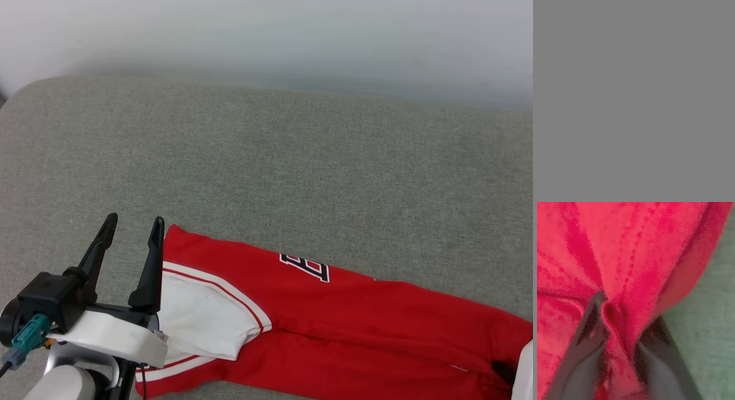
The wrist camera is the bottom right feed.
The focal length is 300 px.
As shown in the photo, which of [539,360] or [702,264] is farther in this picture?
[539,360]

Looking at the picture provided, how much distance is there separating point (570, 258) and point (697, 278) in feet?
0.134

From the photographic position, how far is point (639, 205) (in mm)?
84

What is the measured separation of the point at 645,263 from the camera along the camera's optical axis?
0.279 ft

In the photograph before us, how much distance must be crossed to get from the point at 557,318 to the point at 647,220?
1.77 inches

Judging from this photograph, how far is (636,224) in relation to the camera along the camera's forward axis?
85 mm

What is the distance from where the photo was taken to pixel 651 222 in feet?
0.273

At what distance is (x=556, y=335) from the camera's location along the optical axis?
0.100 meters

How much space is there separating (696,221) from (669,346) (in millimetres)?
35

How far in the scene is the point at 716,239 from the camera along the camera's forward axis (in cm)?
8.6

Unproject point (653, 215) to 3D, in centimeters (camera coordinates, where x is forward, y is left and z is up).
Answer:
(8.3, -0.5, 2.5)

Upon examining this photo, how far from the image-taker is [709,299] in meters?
0.092

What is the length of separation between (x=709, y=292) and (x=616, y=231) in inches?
1.34

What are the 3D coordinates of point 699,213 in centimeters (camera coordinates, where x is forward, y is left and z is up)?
(8.1, -1.7, 2.4)

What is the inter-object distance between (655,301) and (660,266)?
0.033 ft

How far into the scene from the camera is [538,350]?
0.107 m

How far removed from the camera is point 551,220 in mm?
94

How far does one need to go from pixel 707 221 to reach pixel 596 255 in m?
0.034

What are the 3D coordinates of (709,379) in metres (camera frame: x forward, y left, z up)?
(0.100, -0.024, -0.026)
